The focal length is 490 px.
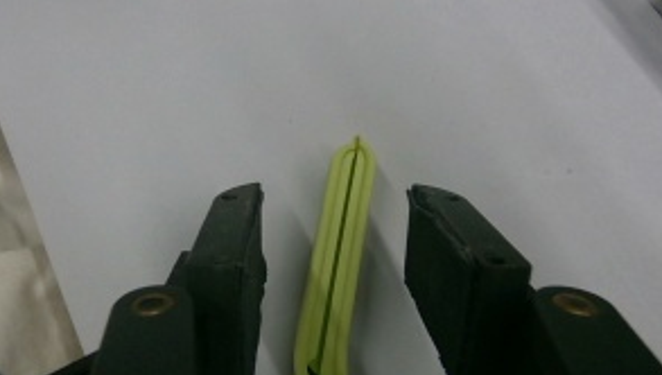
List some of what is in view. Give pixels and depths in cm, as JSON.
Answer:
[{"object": "yellow-green clip", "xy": [333, 274], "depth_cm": 10.5}]

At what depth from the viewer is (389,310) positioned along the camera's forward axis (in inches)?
4.52

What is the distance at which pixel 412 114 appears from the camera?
131 millimetres

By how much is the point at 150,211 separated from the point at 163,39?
0.049 metres

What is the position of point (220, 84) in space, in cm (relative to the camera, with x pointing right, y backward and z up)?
(-3.0, -13.0, 2.8)

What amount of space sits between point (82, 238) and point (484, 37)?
11.9 centimetres

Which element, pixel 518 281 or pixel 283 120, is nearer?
pixel 518 281

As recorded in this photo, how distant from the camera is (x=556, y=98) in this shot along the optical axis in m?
0.134

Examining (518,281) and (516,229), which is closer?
(518,281)

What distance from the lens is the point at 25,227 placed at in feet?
0.509

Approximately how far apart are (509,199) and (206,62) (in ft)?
0.284

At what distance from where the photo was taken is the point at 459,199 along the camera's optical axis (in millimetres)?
91

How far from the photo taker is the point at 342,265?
0.342 feet

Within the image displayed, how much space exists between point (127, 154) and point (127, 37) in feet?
0.116

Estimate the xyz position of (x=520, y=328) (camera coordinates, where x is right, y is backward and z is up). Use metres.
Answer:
(0.027, -0.072, -0.020)

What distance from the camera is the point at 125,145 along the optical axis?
12.4 centimetres

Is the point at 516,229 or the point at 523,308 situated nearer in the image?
the point at 523,308

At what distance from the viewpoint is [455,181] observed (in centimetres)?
12.6
